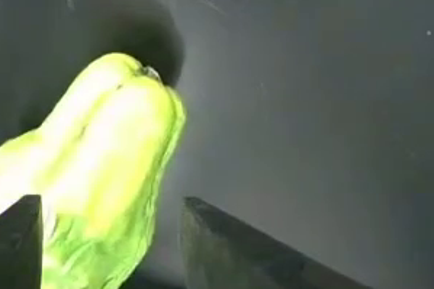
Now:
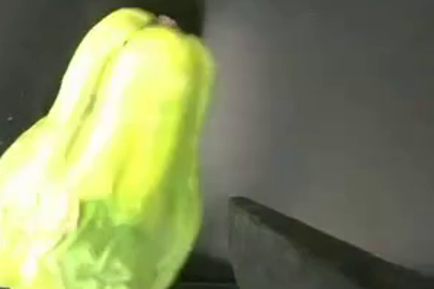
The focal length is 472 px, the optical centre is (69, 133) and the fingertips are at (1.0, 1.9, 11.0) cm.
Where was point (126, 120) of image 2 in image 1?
[110, 152]
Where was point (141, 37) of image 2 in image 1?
[133, 83]
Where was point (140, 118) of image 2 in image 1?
[121, 151]
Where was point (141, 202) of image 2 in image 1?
[109, 222]
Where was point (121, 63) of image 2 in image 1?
[113, 102]
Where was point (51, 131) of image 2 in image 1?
[39, 148]
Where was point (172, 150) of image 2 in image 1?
[140, 182]
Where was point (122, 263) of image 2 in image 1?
[82, 271]
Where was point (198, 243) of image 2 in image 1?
[143, 261]
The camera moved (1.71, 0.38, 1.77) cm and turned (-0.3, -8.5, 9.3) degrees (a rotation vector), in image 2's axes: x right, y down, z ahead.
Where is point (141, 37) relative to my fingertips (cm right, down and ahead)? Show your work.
Same point in image 1: (133, 83)
Lens distortion: small
Without the rotation = (133, 83) rotated by (0.3, 8.5, -9.3) degrees = (197, 63)
Shift in x = 197 - 141 = 56 px
Pixels from centre = 197 - 69 = 128 px
Depth = (focal length × move right - pixels from centre × move ahead) / shift = (472 × 1.71 - 128 × 1.77) / 56 = (807.12 - 226.56) / 56 = 580.56 / 56 = 10.4 cm
Right of the camera = (x - centre x) × depth / focal length = (141 - 69) × 10.4 / 472 = 1.6 cm
Down from the camera = (y - centre y) × depth / focal length = (37 - 133) × 10.4 / 472 = -2.1 cm
Offset = (right, down, depth) - fingertips = (1.6, -2.1, 10.4) - (1.0, 1.9, 11.0) = (0.6, -4.0, -0.6) cm
Between the fingers? no
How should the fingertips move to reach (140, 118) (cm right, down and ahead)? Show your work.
Same point in image 1: (121, 151)
Lens distortion: small
Without the rotation = (121, 151) rotated by (0.3, 8.5, -9.3) degrees = (195, 134)
Shift in x = 195 - 140 = 55 px
Pixels from centre = 195 - 69 = 126 px
Depth = (focal length × move right - pixels from centre × move ahead) / shift = (472 × 1.71 - 126 × 1.77) / 55 = (807.12 - 223.02) / 55 = 584.1 / 55 = 10.6 cm
Right of the camera = (x - centre x) × depth / focal length = (140 - 69) × 10.6 / 472 = 1.6 cm
Down from the camera = (y - centre y) × depth / focal length = (118 - 133) × 10.6 / 472 = -0.3 cm
Offset = (right, down, depth) - fingertips = (1.6, -0.3, 10.6) - (1.0, 1.9, 11.0) = (0.6, -2.2, -0.4) cm
Between the fingers? no
